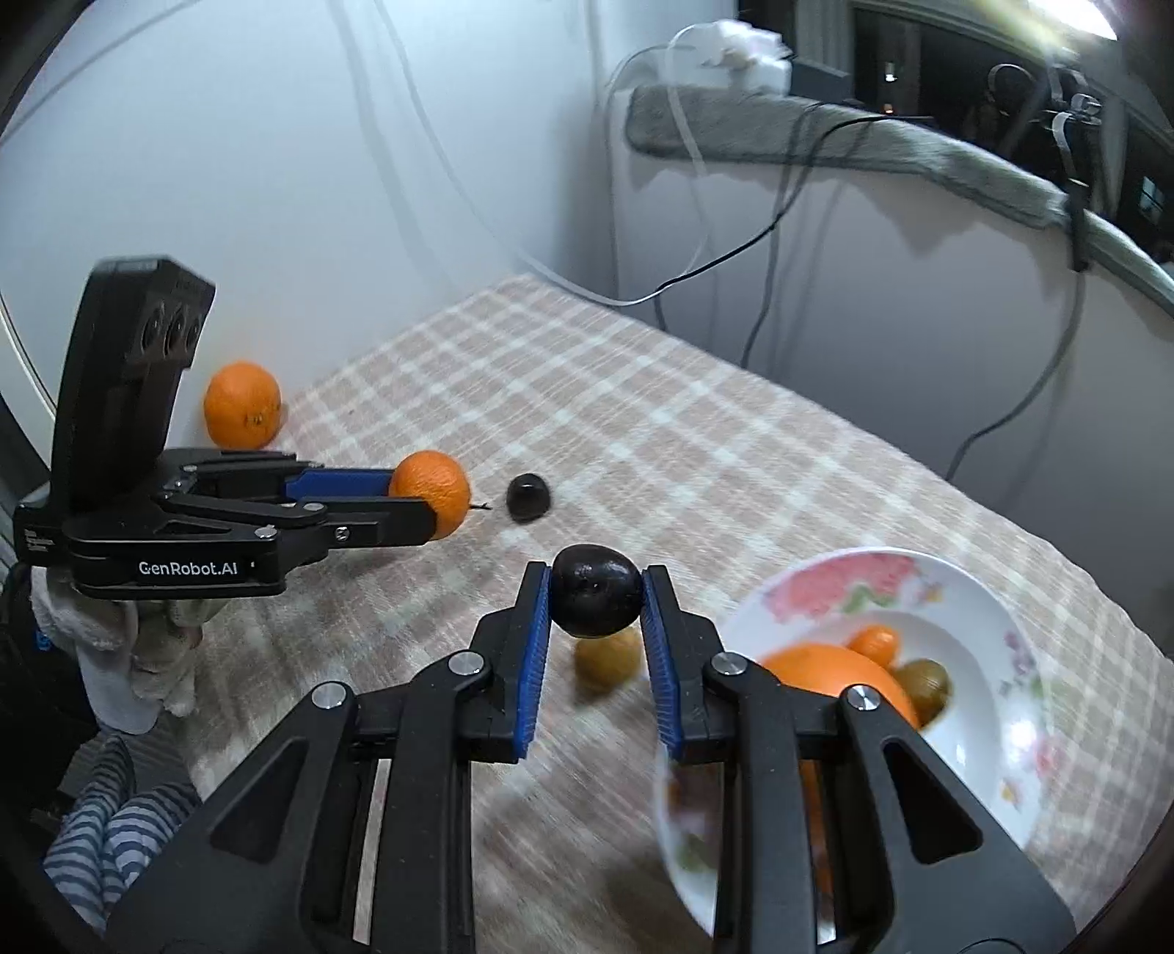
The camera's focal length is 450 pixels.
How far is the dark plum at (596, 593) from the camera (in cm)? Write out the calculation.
Physical size ≈ 2.5 cm
Endpoints: (596, 544), (596, 638)
Size in pixels = 638 - 544 = 94 px
Depth = focal length · physical size / size in pixels = 450 · 2.5 / 94 = 12.0 cm
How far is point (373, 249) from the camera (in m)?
0.337
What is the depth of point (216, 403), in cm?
25.6
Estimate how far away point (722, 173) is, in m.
0.365
